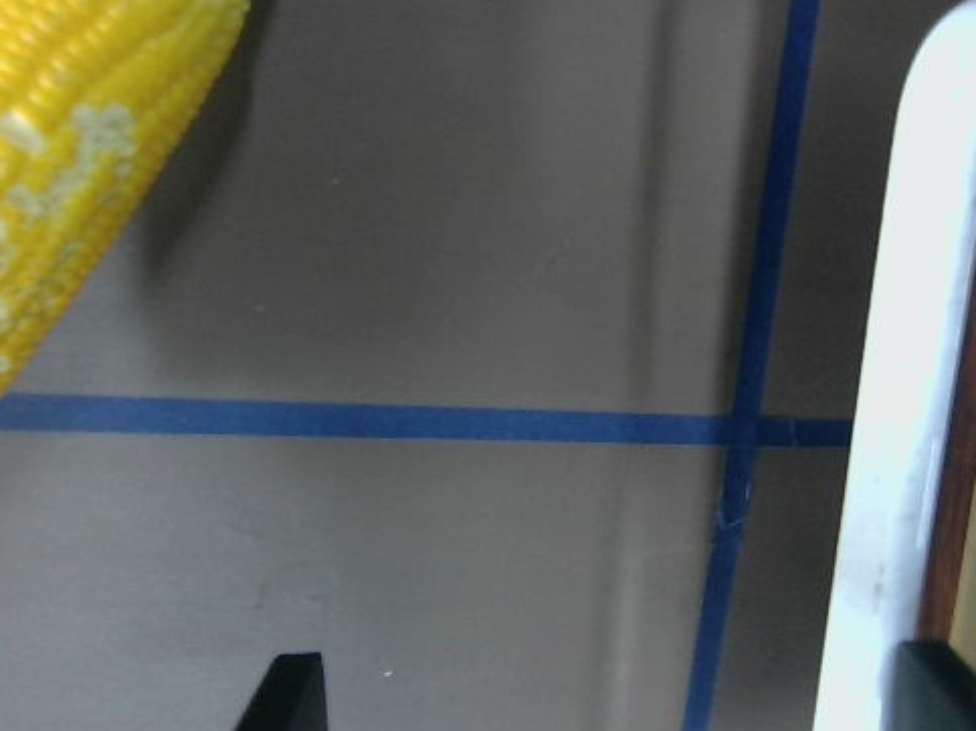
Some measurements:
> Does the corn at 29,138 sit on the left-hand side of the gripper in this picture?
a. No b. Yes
b
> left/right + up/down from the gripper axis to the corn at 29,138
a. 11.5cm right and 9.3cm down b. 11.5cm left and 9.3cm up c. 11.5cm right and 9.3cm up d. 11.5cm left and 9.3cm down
b
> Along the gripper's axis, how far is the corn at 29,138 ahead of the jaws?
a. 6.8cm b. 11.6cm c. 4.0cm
c
